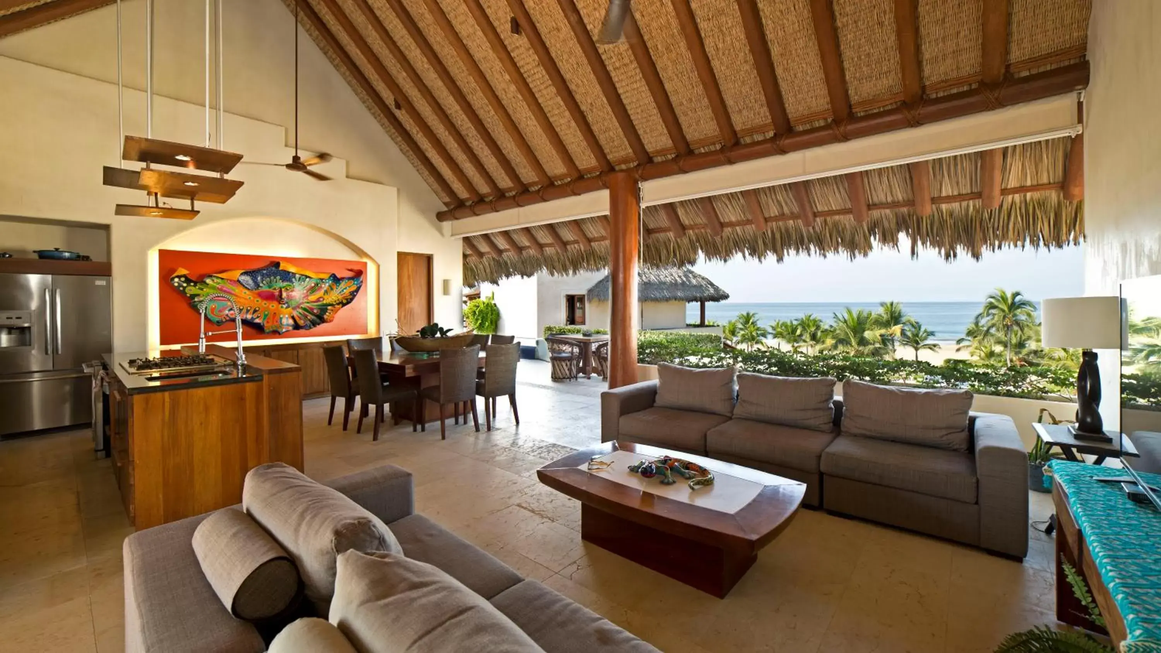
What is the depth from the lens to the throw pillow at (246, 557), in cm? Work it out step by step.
Edges: (210, 514), (280, 614)
Real size across the view ≈ 30.6 cm
Apparent size = √((280 − 210)² + (614 − 514)²) = 122 px
Focal length ≈ 510 px
Distance from the camera = focal length × real size / apparent size = 510 × 30.6 / 122 = 127.9 cm
